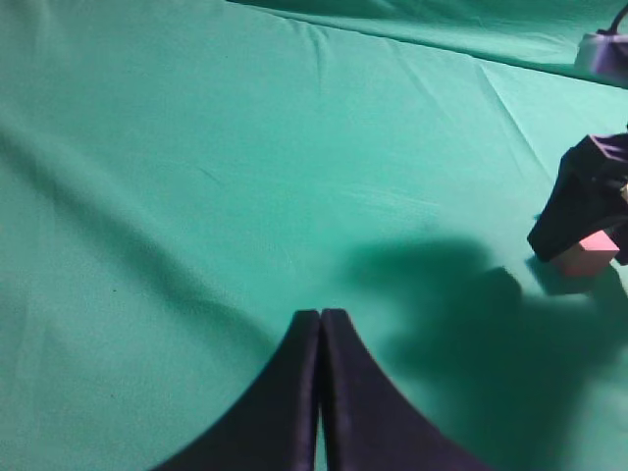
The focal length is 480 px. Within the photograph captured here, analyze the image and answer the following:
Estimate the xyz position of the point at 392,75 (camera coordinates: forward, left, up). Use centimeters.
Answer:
(50.3, -8.2, 15.0)

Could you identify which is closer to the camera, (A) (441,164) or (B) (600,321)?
(B) (600,321)

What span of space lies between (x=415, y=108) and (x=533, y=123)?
0.119 m

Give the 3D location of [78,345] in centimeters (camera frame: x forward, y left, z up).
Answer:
(25.4, 12.3, -6.6)

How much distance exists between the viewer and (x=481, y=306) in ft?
1.008

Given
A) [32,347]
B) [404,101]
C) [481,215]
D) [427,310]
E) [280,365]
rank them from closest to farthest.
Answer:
[280,365], [32,347], [427,310], [481,215], [404,101]

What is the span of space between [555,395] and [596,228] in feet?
0.312

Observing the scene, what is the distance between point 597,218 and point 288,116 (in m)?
0.258

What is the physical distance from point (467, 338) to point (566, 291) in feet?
0.282

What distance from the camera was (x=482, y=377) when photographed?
0.887 feet

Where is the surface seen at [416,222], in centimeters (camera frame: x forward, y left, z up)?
(35.7, -7.6, -0.2)

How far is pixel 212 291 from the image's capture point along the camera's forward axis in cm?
28.4

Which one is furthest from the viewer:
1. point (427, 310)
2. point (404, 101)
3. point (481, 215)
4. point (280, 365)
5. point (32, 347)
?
point (404, 101)

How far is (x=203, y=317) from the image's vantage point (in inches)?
10.76

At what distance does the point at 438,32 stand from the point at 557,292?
1.226ft

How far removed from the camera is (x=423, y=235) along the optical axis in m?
0.348

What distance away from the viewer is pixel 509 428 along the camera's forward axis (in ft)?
0.827

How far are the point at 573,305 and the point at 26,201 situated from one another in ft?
1.177

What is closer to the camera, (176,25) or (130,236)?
(130,236)

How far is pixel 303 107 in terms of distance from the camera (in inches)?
17.44

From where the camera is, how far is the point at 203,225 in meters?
0.324

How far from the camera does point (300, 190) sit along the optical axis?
1.188 ft
